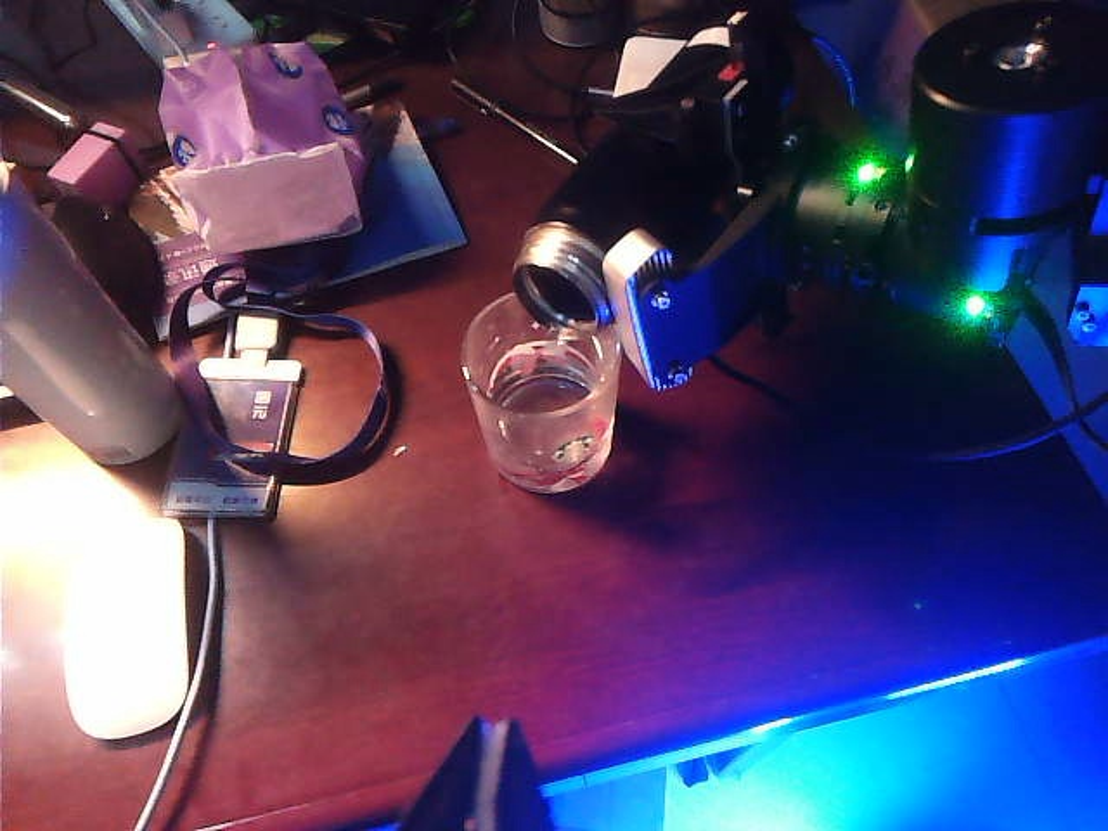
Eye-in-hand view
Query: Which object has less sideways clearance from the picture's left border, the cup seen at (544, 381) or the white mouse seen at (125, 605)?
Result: The white mouse
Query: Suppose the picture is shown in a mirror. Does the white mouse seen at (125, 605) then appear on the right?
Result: Yes
